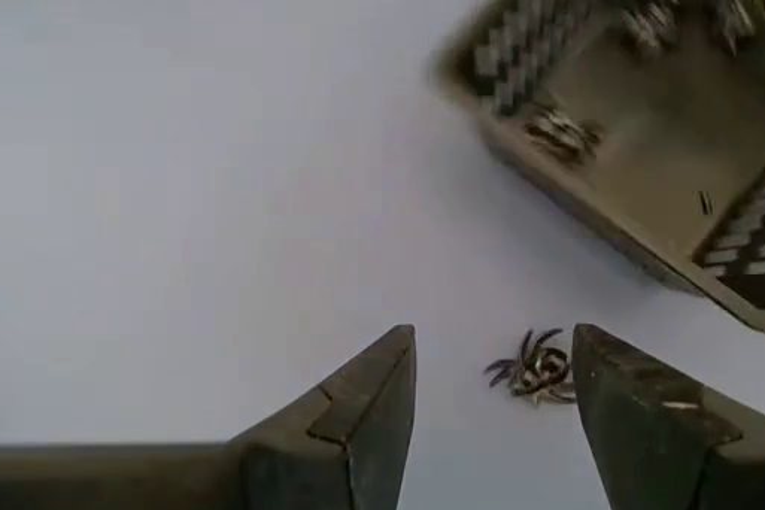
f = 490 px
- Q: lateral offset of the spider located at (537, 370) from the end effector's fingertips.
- 0.02 m to the right
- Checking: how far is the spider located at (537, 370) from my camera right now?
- approximately 0.17 m
